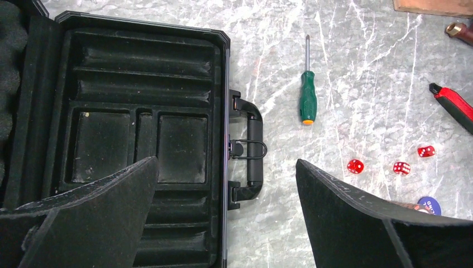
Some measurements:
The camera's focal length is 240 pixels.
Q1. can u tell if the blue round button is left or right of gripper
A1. Right

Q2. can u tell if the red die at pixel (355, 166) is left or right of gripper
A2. Right

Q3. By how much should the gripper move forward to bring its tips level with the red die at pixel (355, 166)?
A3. Around 12.4 cm

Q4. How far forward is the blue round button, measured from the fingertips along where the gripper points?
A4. Around 9.5 cm

